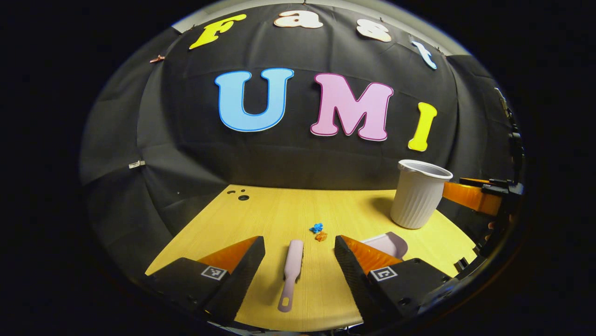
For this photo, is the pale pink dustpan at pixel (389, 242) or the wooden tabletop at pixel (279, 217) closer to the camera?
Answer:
pale pink dustpan
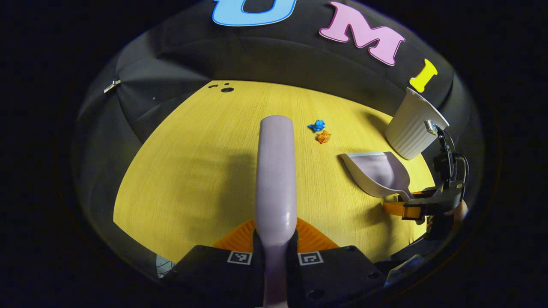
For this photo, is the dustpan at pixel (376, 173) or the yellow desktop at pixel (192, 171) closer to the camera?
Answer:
yellow desktop
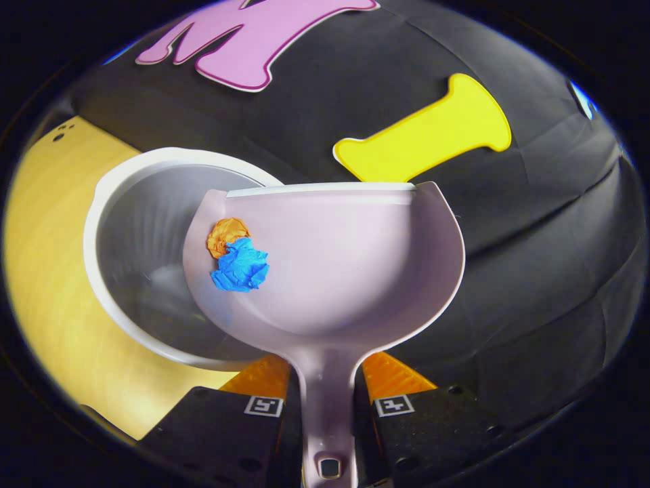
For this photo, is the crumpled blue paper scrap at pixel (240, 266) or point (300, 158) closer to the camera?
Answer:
crumpled blue paper scrap at pixel (240, 266)
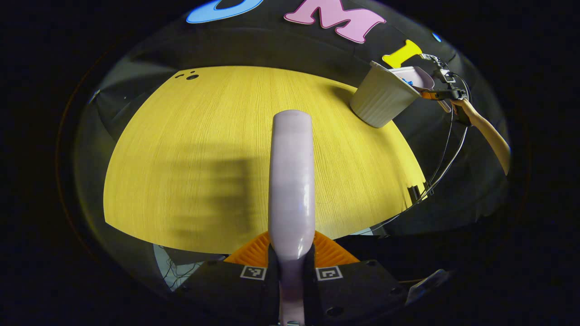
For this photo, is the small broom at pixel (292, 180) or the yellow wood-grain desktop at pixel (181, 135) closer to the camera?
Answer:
small broom
